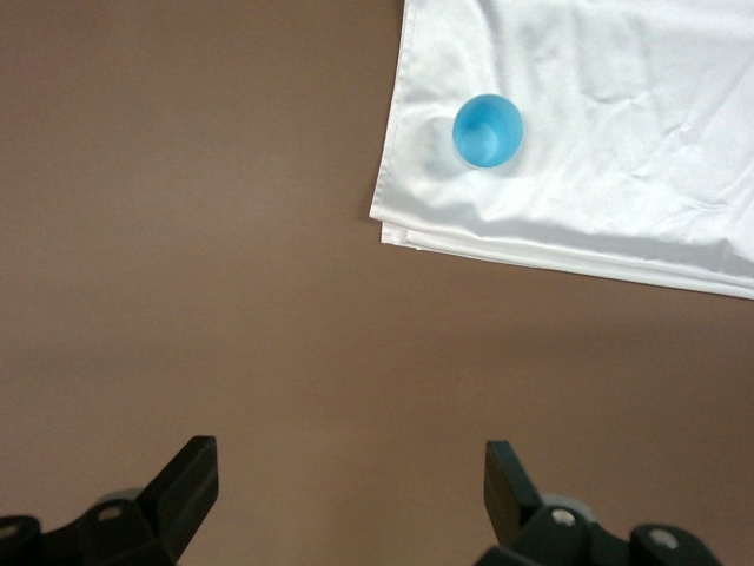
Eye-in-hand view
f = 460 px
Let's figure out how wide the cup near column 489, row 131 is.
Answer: 7.9 centimetres
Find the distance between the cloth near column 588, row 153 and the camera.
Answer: 55.3 centimetres
